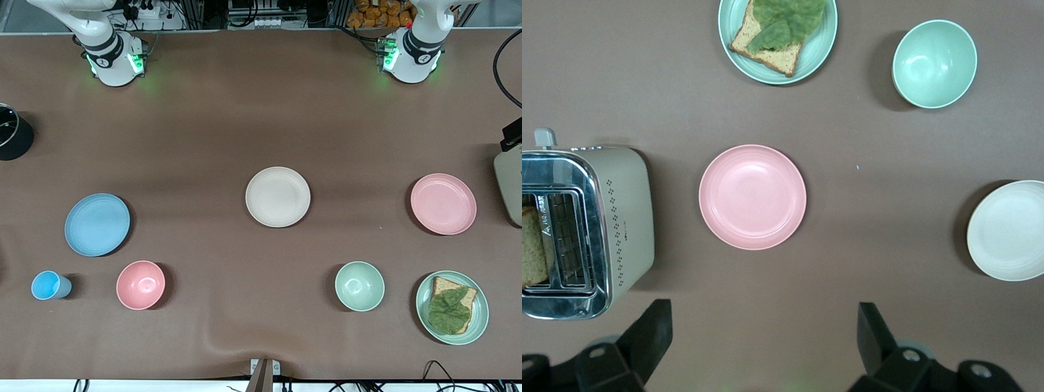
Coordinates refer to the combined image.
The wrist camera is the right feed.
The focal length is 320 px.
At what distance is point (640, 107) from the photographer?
57.4 cm

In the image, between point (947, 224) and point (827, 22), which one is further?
point (947, 224)

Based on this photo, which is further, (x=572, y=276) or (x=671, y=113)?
(x=671, y=113)

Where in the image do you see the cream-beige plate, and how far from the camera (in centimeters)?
(1009, 230), 59.5 centimeters

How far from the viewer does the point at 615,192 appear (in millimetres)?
472

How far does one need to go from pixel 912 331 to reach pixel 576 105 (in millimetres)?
793

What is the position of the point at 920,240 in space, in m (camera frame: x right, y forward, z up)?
(0.264, 0.617, -0.080)

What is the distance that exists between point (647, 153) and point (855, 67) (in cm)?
41.1

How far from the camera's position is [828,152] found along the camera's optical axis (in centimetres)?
58.7

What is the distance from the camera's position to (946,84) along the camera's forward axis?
0.539 m

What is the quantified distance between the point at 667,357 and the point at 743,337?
175mm

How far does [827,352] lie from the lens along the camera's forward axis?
669 mm

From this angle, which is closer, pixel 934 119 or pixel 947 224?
pixel 934 119

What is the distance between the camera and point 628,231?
1.678 ft

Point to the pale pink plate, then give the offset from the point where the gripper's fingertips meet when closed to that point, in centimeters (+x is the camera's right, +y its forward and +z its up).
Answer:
(754, 198), offset (-5.0, 43.8, 6.5)

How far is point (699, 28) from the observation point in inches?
21.48

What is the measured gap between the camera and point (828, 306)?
0.648 meters

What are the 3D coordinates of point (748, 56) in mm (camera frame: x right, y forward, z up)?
(-64, 538, 244)

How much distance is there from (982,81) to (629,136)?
647mm
